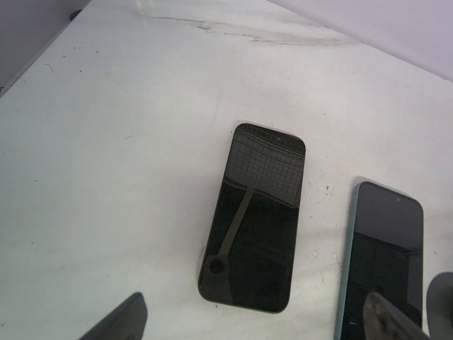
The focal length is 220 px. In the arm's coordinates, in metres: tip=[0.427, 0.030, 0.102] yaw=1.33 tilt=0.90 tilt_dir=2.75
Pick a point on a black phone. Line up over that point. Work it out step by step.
Black phone: pixel (252, 220)
Where the gripper would land: (235, 299)
Error right in the image: about 0.013 m
Error up in the image: about 0.058 m
Image right, in the arm's axes = (cos(yaw), sin(yaw)) = (cos(1.33), sin(1.33)) = (0.238, 0.971)
Image up, in the arm's axes = (-sin(yaw), cos(yaw)) = (-0.971, 0.238)
Move = error right * image right + error up * image up = 0.013 * (0.238, 0.971) + 0.058 * (-0.971, 0.238) = (-0.053, 0.026) m
Target = tip + move = (0.427, 0.030) + (-0.053, 0.026) = (0.374, 0.056) m
Distance to move = sqrt((-0.053)^2 + 0.026^2) = 0.059 m
Lined up already (within 0.02 m)? 0.059 >= 0.02, so no
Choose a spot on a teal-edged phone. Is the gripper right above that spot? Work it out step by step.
Teal-edged phone: pixel (386, 266)
Where the gripper would land: (235, 299)
Error right in the image: about 0.135 m
Error up in the image: about 0.022 m
Image right, in the arm's axes = (cos(yaw), sin(yaw)) = (cos(1.33), sin(1.33)) = (0.238, 0.971)
Image up, in the arm's axes = (-sin(yaw), cos(yaw)) = (-0.971, 0.238)
Move = error right * image right + error up * image up = 0.135 * (0.238, 0.971) + 0.022 * (-0.971, 0.238) = (0.011, 0.136) m
Target = tip + move = (0.427, 0.030) + (0.011, 0.136) = (0.438, 0.166) m
Distance to move = sqrt(0.011^2 + 0.136^2) = 0.136 m
Lined up (within 0.02 m)? 0.136 >= 0.02, so no
